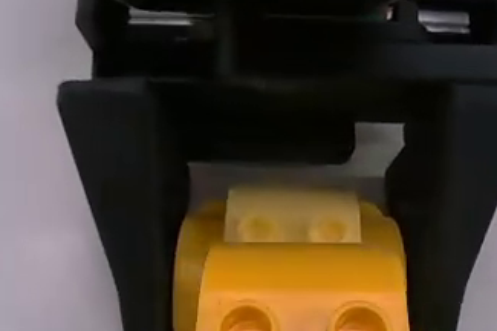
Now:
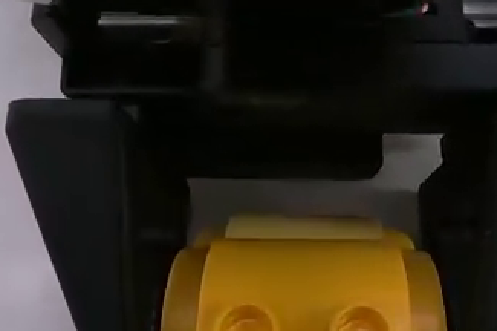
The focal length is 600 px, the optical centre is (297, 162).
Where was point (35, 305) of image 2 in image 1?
[82, 288]
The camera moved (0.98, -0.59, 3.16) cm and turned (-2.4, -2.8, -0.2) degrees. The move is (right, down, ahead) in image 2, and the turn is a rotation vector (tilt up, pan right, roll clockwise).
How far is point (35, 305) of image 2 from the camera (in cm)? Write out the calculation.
Match in image 1: (82, 288)
Lens distortion: small
With the camera's turn undone = (82, 288) rotated by (2.4, 2.8, 0.2) degrees = (116, 259)
Shift in x = 116 - 35 = 81 px
Pixels from centre = 116 - 297 = -181 px
Depth = (focal length * move right - pixels from centre * move ahead) / shift = (600 * 0.98 - (-181) * 3.16) / 81 = (588 - (-571.96)) / 81 = 1159.96 / 81 = 14.3 cm
